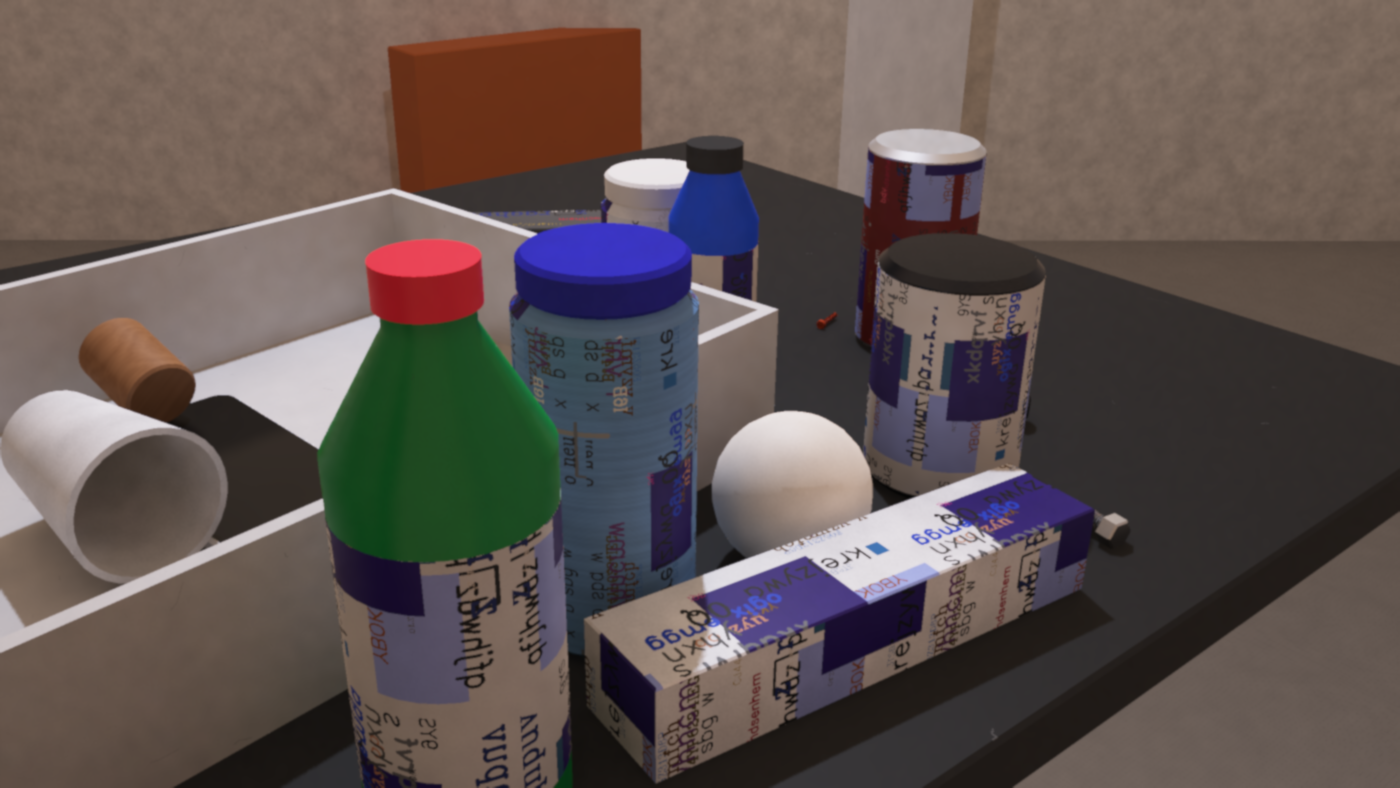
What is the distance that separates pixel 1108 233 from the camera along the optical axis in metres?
3.95

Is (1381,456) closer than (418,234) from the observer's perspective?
Yes

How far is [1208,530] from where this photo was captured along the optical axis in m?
0.56

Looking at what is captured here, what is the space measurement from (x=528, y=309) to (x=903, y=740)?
0.644ft

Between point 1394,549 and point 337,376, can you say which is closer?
point 337,376

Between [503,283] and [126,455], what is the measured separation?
234mm

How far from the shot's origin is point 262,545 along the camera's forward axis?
1.317 feet

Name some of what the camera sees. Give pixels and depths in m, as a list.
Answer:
- ball (788, 482): 0.482 m
- jar (614, 404): 0.413 m

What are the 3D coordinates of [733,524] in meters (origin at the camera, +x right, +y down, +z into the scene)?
(0.013, 0.052, 0.496)

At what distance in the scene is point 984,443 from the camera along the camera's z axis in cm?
55.5

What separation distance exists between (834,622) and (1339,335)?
3.29 metres

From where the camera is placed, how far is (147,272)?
652 mm

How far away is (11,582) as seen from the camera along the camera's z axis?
1.644 feet

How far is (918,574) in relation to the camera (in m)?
0.45

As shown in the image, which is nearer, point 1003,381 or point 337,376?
point 1003,381

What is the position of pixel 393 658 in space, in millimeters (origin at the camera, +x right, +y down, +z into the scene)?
(-85, 73, 343)

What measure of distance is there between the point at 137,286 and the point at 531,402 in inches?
15.66

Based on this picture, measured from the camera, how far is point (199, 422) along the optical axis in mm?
614
